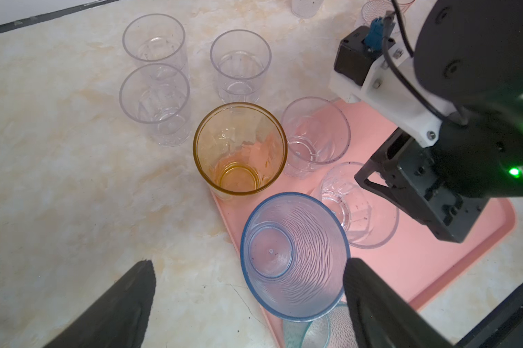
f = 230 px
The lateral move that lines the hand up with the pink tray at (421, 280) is 9 in right.
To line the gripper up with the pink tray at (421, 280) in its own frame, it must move 8 in down.
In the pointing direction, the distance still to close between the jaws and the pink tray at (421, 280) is 5 in.
